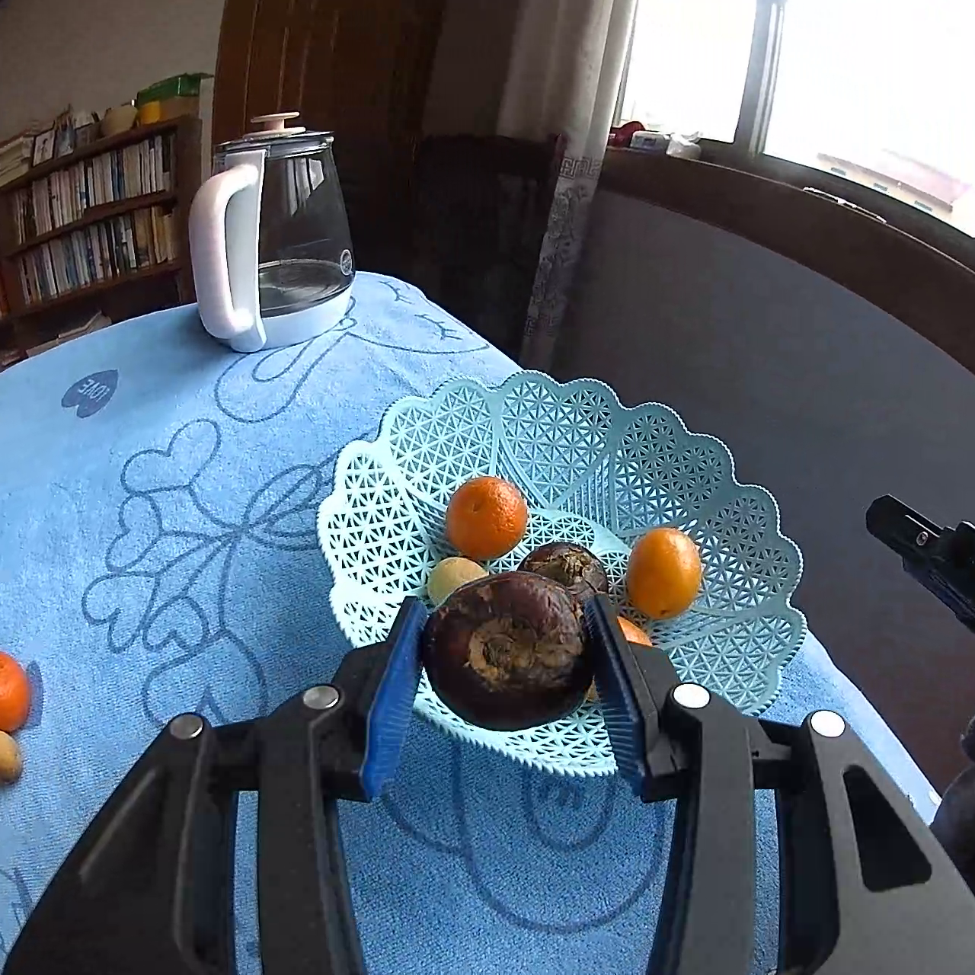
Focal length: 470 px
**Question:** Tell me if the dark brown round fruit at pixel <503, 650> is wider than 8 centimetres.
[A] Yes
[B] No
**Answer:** [B] No

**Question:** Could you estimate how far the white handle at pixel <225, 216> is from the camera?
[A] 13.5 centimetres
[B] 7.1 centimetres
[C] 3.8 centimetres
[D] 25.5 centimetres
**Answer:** [D] 25.5 centimetres

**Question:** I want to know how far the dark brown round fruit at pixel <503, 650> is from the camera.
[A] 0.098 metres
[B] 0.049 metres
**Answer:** [A] 0.098 metres

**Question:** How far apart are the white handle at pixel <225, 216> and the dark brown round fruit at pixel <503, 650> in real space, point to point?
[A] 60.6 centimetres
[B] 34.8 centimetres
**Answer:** [B] 34.8 centimetres

